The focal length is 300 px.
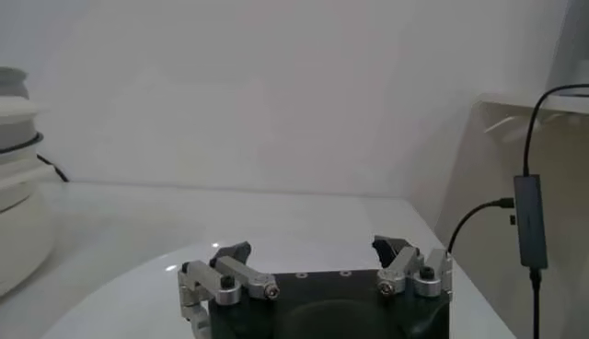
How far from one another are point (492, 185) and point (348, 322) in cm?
57.7

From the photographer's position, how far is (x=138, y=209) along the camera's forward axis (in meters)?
0.534

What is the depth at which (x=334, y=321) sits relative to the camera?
124mm

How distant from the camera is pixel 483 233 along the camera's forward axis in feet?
1.997

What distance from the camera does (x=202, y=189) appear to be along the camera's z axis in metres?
0.642

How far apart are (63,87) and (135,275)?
484 millimetres

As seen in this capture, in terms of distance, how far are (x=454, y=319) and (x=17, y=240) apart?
458mm

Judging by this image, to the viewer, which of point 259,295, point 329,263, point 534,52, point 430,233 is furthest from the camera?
point 534,52

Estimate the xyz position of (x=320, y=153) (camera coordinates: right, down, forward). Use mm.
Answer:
(47, -44, 611)

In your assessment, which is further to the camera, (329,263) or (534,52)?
(534,52)

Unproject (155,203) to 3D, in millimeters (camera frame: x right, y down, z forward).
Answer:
(-264, 52, 564)

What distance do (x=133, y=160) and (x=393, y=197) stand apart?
0.550 m

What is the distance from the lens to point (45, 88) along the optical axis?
0.591 meters

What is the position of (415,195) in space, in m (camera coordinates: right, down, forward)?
(0.247, 0.043, 0.633)

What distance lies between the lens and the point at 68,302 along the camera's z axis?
1.008ft

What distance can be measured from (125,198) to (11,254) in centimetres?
28.1

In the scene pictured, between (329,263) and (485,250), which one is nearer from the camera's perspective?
(329,263)

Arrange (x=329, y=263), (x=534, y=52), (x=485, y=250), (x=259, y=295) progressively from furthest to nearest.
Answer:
(x=485, y=250) → (x=534, y=52) → (x=329, y=263) → (x=259, y=295)

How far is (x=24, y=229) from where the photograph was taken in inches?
12.63

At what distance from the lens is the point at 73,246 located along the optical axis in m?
0.411

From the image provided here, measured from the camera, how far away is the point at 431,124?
22.95 inches

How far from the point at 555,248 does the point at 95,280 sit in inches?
26.98
